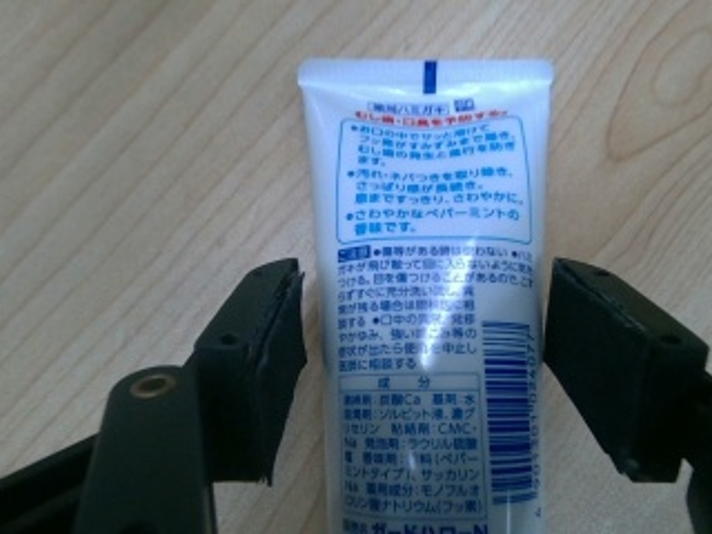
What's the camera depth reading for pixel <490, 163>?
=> I'd estimate 4.1 in.
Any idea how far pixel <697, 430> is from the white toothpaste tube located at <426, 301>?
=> My estimate is 1.8 in.
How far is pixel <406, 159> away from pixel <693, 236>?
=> About 2.9 in apart.
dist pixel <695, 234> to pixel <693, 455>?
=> Looks like 2.8 in.
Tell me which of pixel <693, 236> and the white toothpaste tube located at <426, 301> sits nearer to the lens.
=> That would be the white toothpaste tube located at <426, 301>.
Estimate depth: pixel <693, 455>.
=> Estimated at 2.6 in.
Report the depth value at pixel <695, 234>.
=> 4.6 in from the camera.
